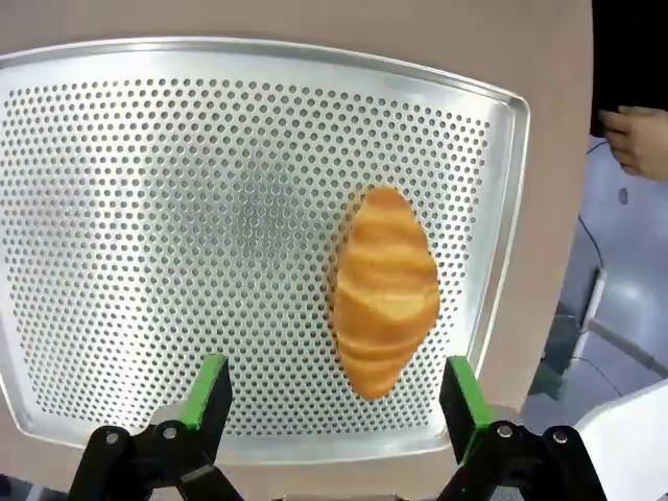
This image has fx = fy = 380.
Quick one: the golden croissant narrower than 3 cm? No.
Is the perforated metal tray near column 186, row 177 found to the left or right of the golden croissant in this wrist-cam image? left
I need the image direction: is the perforated metal tray near column 186, row 177 up or down from the golden croissant in this shot? up
